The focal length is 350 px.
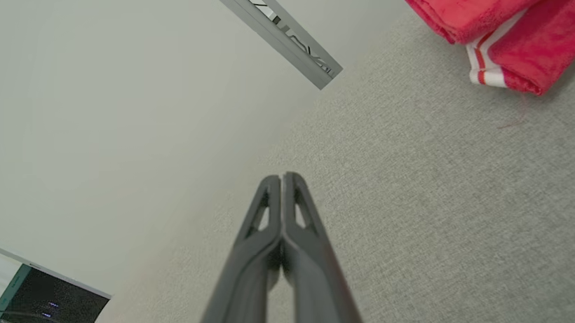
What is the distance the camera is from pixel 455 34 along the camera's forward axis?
0.189 metres

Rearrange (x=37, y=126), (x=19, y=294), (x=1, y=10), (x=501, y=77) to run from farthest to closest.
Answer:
(x=19, y=294)
(x=37, y=126)
(x=1, y=10)
(x=501, y=77)

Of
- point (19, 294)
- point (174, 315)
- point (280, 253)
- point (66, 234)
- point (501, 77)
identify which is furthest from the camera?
point (19, 294)

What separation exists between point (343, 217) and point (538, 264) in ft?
0.401

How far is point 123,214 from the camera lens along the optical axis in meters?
0.926

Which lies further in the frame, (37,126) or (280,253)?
(37,126)

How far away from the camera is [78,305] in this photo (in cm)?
153.1

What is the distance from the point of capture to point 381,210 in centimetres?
23.0

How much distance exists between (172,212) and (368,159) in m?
0.769

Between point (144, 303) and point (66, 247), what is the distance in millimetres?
667

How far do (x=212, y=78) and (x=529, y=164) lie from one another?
64.2 cm

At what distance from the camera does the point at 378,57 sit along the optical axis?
0.369 m

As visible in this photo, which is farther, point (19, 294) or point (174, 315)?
point (19, 294)

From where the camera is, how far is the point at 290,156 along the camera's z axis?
38.3 centimetres

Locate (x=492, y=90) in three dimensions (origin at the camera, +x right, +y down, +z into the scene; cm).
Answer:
(12.9, -4.5, 21.8)

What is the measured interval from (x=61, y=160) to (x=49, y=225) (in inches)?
9.41

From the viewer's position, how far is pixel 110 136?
789 mm

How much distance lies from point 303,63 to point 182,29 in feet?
0.826

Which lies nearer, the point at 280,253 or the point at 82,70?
the point at 280,253

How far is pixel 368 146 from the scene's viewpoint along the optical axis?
27.9cm

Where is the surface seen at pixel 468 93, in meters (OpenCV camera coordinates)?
(0.121, -0.045, 0.231)

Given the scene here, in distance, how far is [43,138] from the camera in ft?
2.571

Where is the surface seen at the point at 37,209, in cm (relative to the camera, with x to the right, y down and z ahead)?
(-67.0, 13.0, 90.2)
